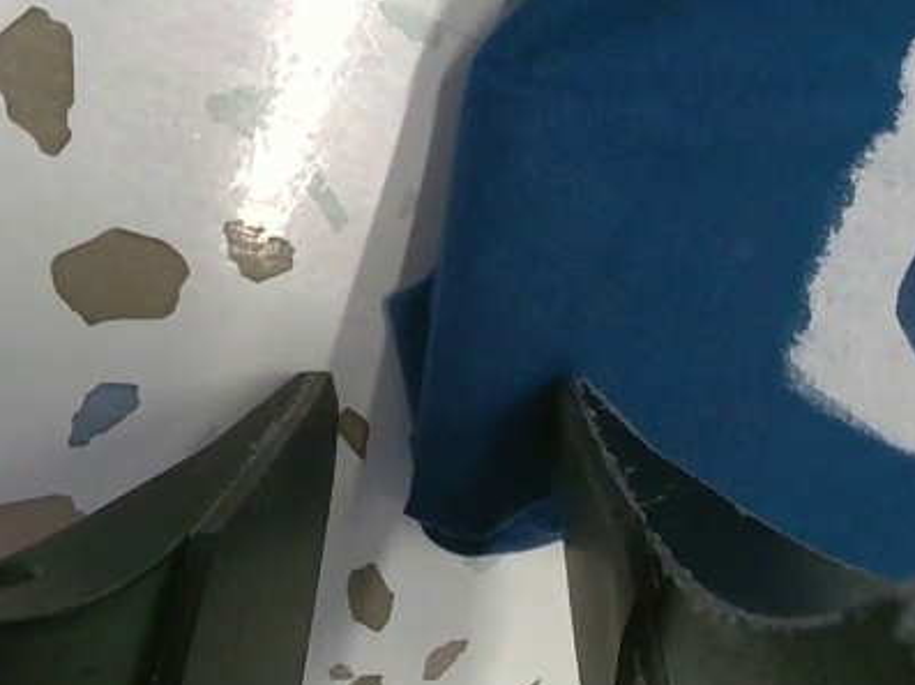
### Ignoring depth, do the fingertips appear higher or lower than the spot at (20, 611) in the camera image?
The fingertips are higher in the camera image.

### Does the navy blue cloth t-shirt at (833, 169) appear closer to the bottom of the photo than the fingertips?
No.

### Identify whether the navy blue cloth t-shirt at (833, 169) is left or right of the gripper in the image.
Easy: right.

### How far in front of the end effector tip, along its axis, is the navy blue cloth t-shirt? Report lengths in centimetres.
About 4.0 centimetres, forward only.

